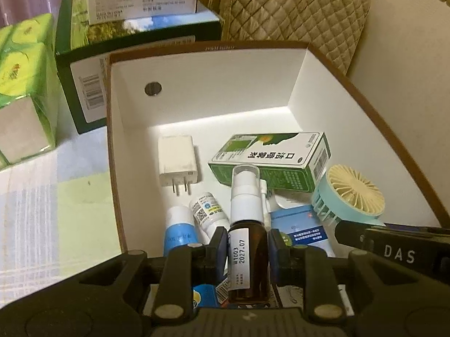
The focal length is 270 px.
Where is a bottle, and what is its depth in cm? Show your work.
Position in the image: (247, 236)
Opposite edges: (228, 234), (266, 233)
Apparent span = √((266 − 228)² + (234 − 233)²) = 38 px
Physical span ≈ 2.1 cm
Distance = focal length × physical span ÷ apparent span = 270 × 2.1 ÷ 38 = 14.9 cm
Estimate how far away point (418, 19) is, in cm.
51.2
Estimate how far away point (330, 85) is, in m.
0.306
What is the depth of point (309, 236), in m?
0.242
